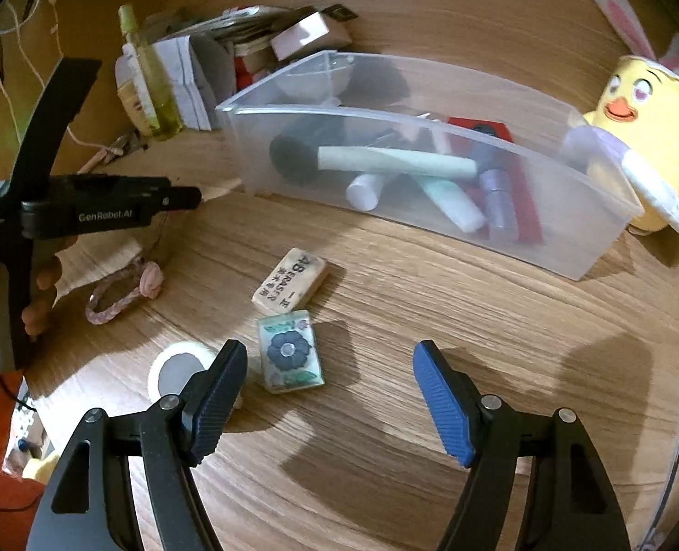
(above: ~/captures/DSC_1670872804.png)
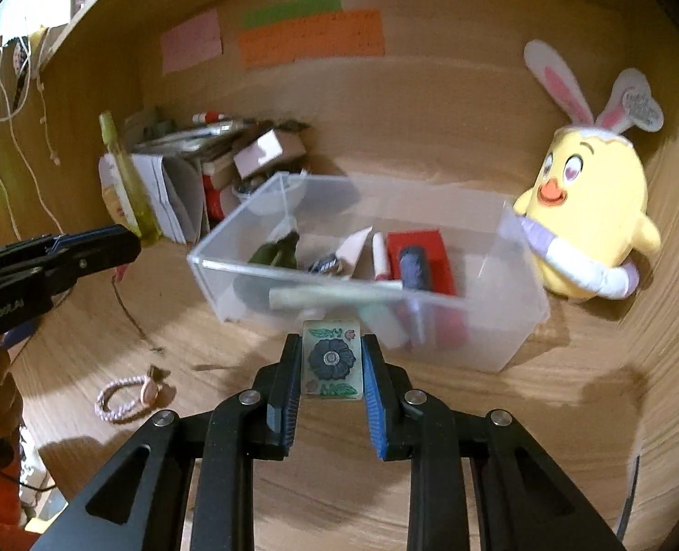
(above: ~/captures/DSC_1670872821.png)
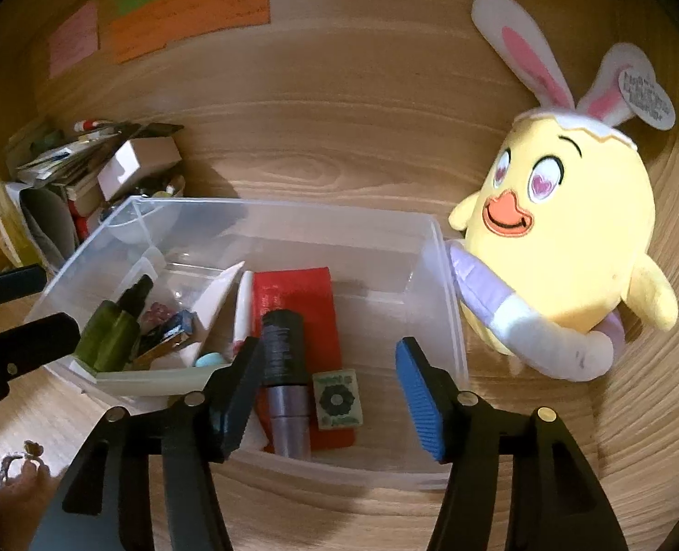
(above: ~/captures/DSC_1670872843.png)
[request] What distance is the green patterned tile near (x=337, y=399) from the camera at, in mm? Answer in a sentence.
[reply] The camera is separated from the green patterned tile near (x=337, y=399) by 149mm.
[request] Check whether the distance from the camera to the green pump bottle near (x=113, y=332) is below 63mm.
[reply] No
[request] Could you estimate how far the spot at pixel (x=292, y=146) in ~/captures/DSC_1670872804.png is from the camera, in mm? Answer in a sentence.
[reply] The picture puts the spot at pixel (x=292, y=146) in ~/captures/DSC_1670872804.png at a depth of 155mm.
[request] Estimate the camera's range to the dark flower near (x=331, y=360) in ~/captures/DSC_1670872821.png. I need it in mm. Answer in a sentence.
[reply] The estimated depth of the dark flower near (x=331, y=360) in ~/captures/DSC_1670872821.png from the camera is 110mm.
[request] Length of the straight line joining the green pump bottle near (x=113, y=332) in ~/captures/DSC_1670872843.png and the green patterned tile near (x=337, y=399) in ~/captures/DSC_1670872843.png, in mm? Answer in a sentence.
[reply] The 3D distance between the green pump bottle near (x=113, y=332) in ~/captures/DSC_1670872843.png and the green patterned tile near (x=337, y=399) in ~/captures/DSC_1670872843.png comes to 159mm.
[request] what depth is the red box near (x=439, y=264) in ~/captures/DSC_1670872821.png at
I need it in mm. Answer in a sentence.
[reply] The z-distance from the camera to the red box near (x=439, y=264) in ~/captures/DSC_1670872821.png is 255mm.
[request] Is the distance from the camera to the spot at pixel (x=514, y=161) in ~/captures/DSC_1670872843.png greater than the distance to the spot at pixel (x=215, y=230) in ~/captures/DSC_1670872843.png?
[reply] No
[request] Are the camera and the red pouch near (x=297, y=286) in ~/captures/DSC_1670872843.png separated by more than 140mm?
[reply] Yes
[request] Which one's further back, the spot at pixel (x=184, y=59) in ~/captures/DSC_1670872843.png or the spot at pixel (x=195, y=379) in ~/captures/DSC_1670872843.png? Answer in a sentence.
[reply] Looking at the spot at pixel (x=184, y=59) in ~/captures/DSC_1670872843.png and the spot at pixel (x=195, y=379) in ~/captures/DSC_1670872843.png, the one further back is the spot at pixel (x=184, y=59) in ~/captures/DSC_1670872843.png.
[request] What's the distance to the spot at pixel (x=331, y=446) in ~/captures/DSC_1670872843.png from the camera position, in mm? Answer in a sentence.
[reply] The z-distance from the camera to the spot at pixel (x=331, y=446) in ~/captures/DSC_1670872843.png is 141mm.
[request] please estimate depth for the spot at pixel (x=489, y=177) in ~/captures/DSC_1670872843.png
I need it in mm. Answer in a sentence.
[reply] The distance between the lens and the spot at pixel (x=489, y=177) in ~/captures/DSC_1670872843.png is 181mm.
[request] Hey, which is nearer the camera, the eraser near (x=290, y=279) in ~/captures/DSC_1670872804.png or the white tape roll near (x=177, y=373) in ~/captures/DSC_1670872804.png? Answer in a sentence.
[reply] Out of the eraser near (x=290, y=279) in ~/captures/DSC_1670872804.png and the white tape roll near (x=177, y=373) in ~/captures/DSC_1670872804.png, closest to the camera is the white tape roll.
